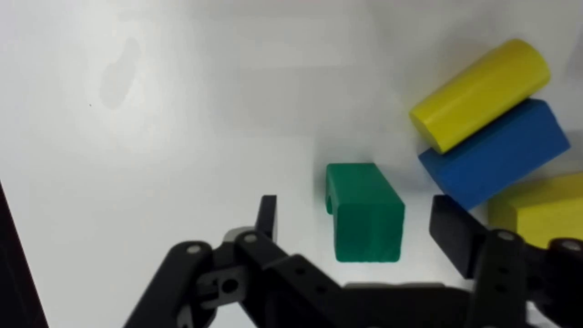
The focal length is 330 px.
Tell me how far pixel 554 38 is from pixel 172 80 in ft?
0.681

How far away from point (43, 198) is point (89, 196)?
0.095 feet

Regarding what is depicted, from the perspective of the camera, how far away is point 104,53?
184mm

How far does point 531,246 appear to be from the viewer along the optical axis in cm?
12.1

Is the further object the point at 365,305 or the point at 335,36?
the point at 335,36

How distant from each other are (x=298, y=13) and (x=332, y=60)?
0.030 meters

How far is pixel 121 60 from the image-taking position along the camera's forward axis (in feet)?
0.606

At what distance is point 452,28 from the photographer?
177mm

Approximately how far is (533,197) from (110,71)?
0.802 ft

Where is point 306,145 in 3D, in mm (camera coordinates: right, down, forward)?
(8, -13, 199)

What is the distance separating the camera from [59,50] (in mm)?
183

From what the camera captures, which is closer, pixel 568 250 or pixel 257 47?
pixel 568 250

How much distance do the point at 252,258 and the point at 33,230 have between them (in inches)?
7.53

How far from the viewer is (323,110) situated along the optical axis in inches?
7.56

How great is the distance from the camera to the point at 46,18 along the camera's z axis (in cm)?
17.8

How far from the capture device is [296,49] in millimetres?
182

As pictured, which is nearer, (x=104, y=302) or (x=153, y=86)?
(x=153, y=86)

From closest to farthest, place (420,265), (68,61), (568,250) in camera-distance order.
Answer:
1. (568,250)
2. (68,61)
3. (420,265)

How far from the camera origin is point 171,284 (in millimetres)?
93

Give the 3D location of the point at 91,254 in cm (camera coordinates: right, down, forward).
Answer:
(-13.5, 5.9, 22.4)

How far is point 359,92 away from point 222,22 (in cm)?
8.4

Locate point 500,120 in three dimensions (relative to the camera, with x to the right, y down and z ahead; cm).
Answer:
(10.4, -2.3, 16.7)

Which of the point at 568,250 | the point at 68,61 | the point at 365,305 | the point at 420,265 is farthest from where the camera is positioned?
the point at 420,265
